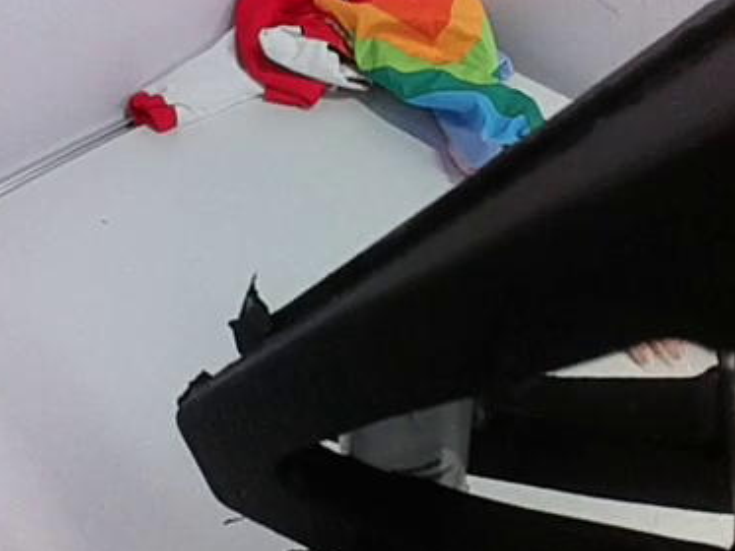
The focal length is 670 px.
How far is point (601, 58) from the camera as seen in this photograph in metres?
0.676

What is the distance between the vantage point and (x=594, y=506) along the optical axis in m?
0.373

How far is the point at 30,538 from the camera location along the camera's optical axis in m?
0.334

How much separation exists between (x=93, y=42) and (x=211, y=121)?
0.458ft

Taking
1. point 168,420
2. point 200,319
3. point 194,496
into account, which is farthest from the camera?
point 200,319

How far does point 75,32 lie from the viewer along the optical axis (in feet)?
1.810

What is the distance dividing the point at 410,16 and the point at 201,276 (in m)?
0.326

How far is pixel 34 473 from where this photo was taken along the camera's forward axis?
36.3cm

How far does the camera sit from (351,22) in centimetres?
61.1

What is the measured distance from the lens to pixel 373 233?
1.726ft

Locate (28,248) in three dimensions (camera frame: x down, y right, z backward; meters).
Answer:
(-0.018, -0.271, -0.491)

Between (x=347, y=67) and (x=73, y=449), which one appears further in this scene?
(x=347, y=67)

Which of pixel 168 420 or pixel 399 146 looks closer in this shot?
pixel 168 420

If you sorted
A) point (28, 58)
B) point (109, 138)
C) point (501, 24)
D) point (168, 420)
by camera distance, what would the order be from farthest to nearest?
point (501, 24) → point (109, 138) → point (28, 58) → point (168, 420)

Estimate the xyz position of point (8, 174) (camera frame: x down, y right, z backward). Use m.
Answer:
(-0.092, -0.342, -0.573)

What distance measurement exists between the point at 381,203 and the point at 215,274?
151 millimetres

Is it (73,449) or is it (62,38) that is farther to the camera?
(62,38)

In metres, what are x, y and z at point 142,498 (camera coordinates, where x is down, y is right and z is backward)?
(0.130, -0.130, -0.360)

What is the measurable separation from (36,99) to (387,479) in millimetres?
602

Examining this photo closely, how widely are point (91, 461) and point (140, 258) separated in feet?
0.565

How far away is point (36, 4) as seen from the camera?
504 millimetres

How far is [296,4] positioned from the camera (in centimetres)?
66.8

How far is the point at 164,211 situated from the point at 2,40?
0.214 metres
